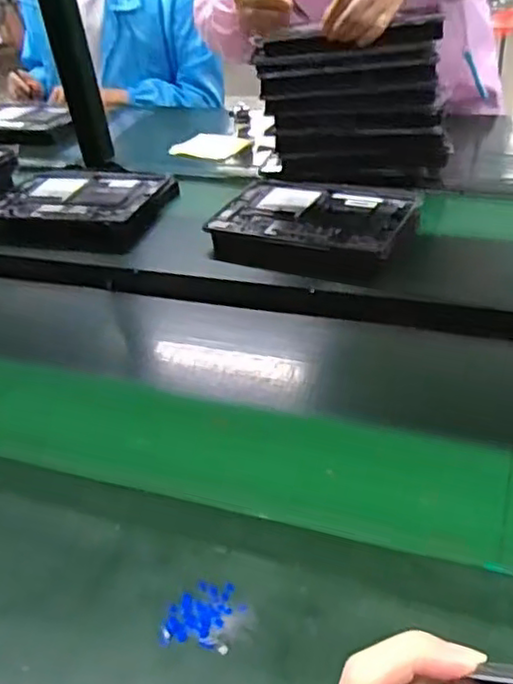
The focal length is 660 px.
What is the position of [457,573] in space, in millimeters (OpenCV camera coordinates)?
(147, 172, 469)

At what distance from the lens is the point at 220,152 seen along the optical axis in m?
1.239

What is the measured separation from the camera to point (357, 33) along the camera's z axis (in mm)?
895

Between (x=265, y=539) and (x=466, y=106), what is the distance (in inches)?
38.06

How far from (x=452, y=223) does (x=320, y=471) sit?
529mm

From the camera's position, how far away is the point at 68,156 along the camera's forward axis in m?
1.241

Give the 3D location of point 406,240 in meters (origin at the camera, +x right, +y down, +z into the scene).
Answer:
(0.202, -0.129, 0.905)

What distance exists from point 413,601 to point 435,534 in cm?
6.1

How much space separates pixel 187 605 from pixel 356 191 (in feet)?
2.188

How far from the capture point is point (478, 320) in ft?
3.491

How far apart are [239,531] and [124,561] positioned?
0.299 ft

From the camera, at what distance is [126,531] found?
0.517 m

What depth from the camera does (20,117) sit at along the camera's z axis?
1464mm

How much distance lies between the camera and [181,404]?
2.098 ft

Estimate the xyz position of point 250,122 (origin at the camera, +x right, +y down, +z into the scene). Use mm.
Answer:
(-10, -391, 1258)

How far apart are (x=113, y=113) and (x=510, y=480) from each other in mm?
1325

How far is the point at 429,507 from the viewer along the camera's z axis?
0.524m

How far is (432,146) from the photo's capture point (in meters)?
1.001
